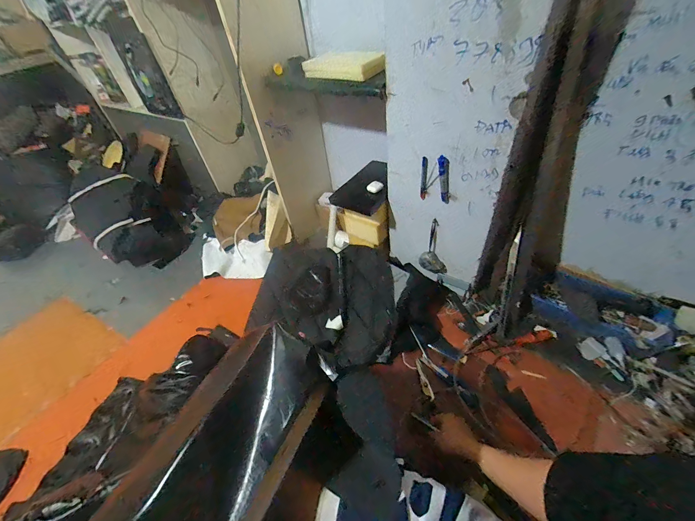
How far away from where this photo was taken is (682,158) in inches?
28.65

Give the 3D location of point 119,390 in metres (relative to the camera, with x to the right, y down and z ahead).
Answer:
(-0.733, 0.418, 0.948)

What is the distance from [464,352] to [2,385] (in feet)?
5.102

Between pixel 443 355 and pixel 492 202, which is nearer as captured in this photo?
pixel 492 202

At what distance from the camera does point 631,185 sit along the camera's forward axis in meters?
0.798

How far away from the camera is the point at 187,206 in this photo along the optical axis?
1.608 metres

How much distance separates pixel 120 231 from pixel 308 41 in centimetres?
109.5

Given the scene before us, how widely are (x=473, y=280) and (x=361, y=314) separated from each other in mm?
396

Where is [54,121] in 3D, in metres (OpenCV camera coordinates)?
(-1.958, -0.930, 1.971)

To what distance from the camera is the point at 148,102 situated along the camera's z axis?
1388mm

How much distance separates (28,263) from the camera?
1.489 metres

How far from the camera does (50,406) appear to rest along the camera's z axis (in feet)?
3.087

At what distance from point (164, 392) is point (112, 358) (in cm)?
53.7

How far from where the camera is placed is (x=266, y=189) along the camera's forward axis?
132.3 centimetres

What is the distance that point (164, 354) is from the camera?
102.2 cm

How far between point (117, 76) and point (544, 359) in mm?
2142

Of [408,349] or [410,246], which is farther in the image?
[410,246]

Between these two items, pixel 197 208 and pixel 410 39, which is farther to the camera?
pixel 197 208

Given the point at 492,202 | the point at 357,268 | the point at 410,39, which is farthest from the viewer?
the point at 357,268

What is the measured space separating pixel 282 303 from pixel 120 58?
4.430 ft

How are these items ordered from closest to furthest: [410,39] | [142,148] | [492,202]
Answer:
[410,39] → [492,202] → [142,148]

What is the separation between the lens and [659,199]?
2.654 ft

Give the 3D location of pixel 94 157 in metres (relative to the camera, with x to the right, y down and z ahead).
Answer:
(-1.618, -0.660, 1.888)
